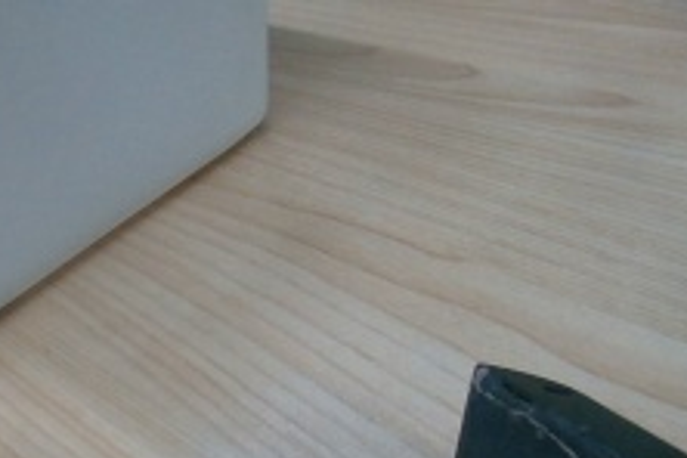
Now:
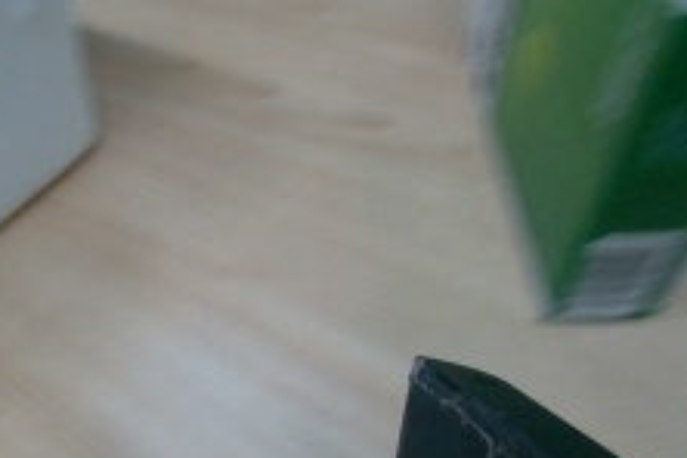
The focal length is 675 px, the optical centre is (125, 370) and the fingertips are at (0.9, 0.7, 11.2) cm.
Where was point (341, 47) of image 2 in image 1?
[550, 29]
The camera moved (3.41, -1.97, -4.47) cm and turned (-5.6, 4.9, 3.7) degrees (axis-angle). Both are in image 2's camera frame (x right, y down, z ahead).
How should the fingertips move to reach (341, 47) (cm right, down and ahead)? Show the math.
In image 1: (550, 29)
Lens distortion: small
Without the rotation = (550, 29) rotated by (5.6, -4.9, -3.7) degrees = (470, -65)
Parallax in x = 470 - 341 = 129 px
Pixels from centre = 470 - 125 = 345 px
Depth = (focal length × move right - pixels from centre × move ahead) / parallax = (675 × 3.41 - 345 × (-4.47)) / 129 = (2301.75 - (-1542.15)) / 129 = 3843.9 / 129 = 29.8 cm
Right of the camera ≈ 9.6 cm
Down from the camera ≈ -14.4 cm
Offset = (right, down, depth) - fingertips = (9.6, -14.4, 29.8) - (0.9, 0.7, 11.2) = (8.7, -15.1, 18.6) cm
If I closed now, would that point be between the fingertips? no
